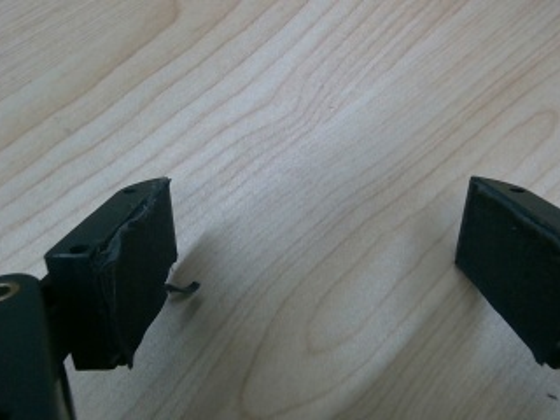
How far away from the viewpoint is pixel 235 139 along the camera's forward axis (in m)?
0.119

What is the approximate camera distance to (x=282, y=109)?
123 mm

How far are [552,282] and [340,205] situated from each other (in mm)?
54

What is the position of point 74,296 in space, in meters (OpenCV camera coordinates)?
(-0.034, 0.014, 0.063)

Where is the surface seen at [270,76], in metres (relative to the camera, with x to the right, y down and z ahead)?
(-0.003, -0.045, 0.129)

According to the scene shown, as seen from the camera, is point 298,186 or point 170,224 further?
point 298,186

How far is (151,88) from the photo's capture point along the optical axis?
0.130m

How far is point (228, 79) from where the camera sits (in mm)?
129

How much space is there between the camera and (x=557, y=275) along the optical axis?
0.213ft

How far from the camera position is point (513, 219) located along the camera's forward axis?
0.074 meters

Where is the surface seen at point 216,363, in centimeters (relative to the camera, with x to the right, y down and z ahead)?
(-1.6, 3.8, 9.4)

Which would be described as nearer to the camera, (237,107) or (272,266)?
(272,266)

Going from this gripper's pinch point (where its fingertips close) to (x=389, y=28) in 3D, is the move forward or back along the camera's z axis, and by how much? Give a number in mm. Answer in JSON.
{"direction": "forward", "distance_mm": 22}

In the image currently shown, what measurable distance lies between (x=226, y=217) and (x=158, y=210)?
0.088 ft

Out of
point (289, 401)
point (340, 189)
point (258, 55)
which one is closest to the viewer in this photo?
point (289, 401)

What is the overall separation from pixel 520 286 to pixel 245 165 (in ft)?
0.253

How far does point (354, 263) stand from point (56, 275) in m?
0.069

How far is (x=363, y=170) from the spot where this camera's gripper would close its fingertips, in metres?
0.021

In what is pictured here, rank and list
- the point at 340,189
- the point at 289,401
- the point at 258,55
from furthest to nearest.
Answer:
1. the point at 258,55
2. the point at 340,189
3. the point at 289,401

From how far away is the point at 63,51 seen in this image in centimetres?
13.9

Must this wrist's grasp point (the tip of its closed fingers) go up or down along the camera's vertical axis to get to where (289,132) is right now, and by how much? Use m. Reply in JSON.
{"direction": "up", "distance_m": 0.031}

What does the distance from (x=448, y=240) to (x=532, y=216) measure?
32 millimetres

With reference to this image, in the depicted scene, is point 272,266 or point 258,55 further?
point 258,55

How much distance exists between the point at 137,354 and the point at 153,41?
10.7 centimetres

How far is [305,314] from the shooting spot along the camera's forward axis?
0.319ft

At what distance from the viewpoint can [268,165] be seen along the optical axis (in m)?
0.115

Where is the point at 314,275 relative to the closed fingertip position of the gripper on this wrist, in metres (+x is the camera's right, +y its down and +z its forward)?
(-0.004, 0.011, -0.011)
